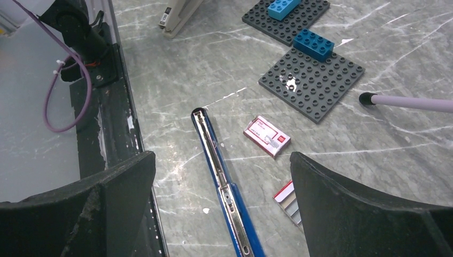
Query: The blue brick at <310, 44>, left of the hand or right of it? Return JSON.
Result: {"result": "right"}
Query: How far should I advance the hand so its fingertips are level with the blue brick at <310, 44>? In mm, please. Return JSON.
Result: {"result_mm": 291}
